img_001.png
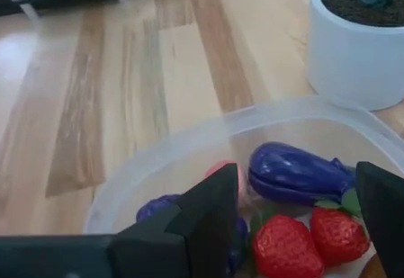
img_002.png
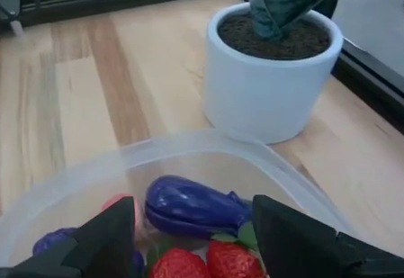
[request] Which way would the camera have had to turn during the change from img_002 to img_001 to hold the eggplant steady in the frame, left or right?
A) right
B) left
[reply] A
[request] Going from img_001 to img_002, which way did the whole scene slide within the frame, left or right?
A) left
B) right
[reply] A
